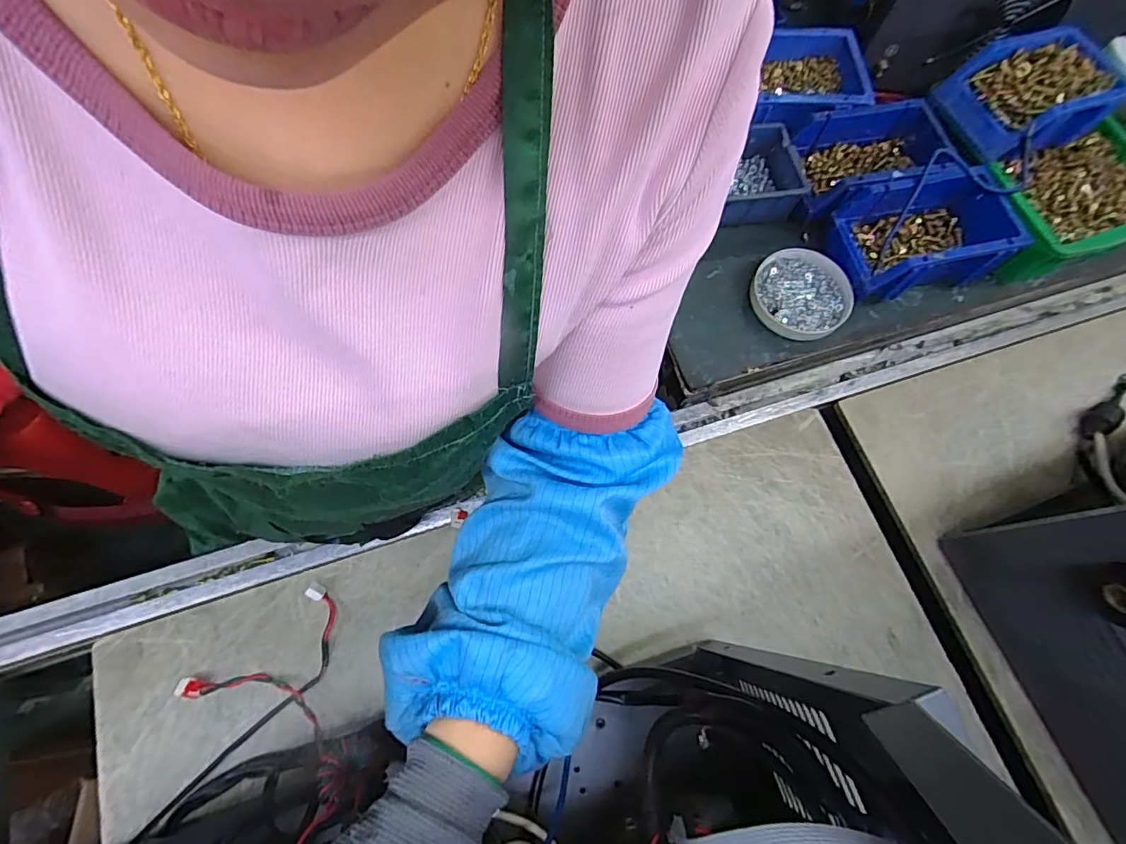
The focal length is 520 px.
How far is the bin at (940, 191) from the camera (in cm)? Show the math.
Opposite edges: (825, 252), (1014, 213)
Physical span: about 20.2 cm
Span in the image = sqrt((1014 - 825)^2 + (252 - 213)^2) = 193 px
Depth = focal length * physical span / span in the image = 520 * 20.2 / 193 = 54.4 cm
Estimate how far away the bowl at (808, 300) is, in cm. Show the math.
Opposite edges: (748, 295), (854, 295)
Physical span: about 11.4 cm
Span in the image = 854 - 748 = 106 px
Depth = focal length * physical span / span in the image = 520 * 11.4 / 106 = 55.9 cm
